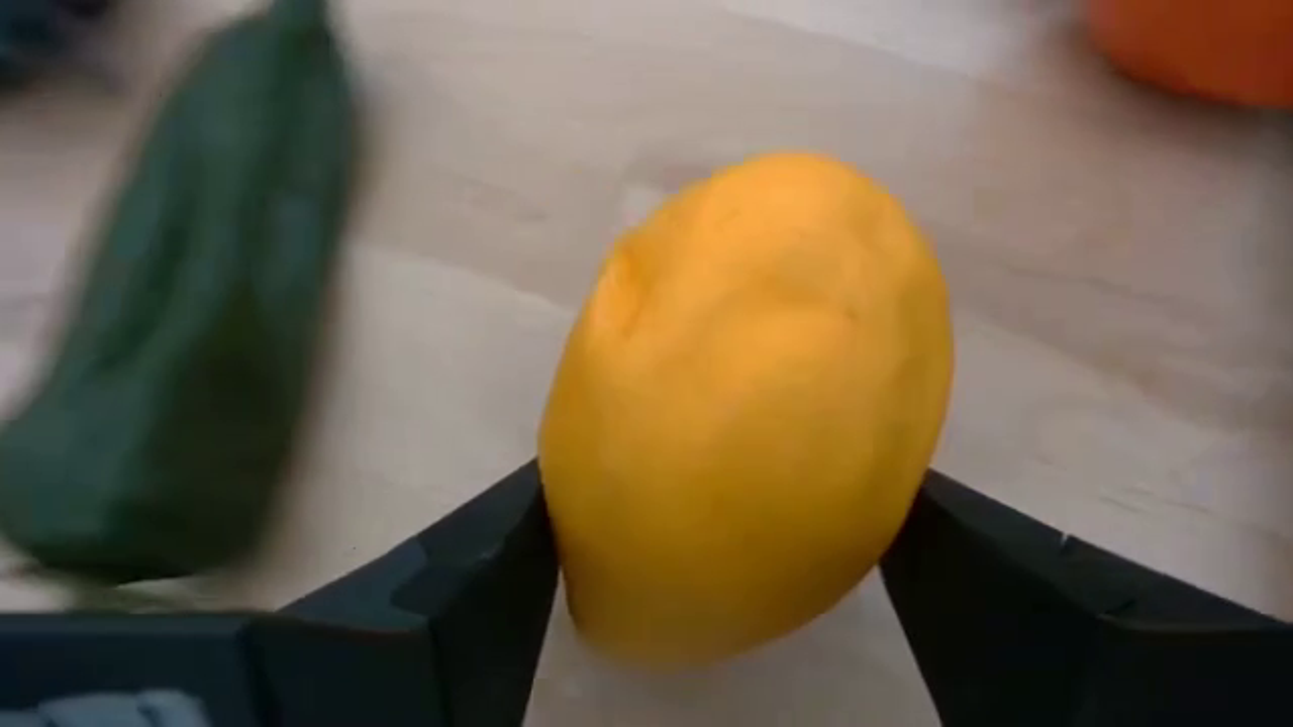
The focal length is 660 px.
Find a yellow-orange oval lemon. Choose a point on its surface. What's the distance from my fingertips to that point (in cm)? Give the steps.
Where the fingertips would meet: pixel (711, 477), depth ≈ 10.9 cm
Yellow-orange oval lemon: pixel (748, 404), depth ≈ 7.5 cm
Ahead = object depth - fingertip depth = 7.5 - 10.9 = -3.4 cm
Right of the fingertips ≈ 0.1 cm
Down from the fingertips ≈ -1.4 cm
Total distance = sqrt(ahead^2 + right^2 + down^2) = sqrt((-3.4)^2 + 0.1^2 + (-1.4)^2) = 3.7 cm
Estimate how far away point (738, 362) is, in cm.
7.6
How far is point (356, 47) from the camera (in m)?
0.168
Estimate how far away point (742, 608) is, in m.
0.081
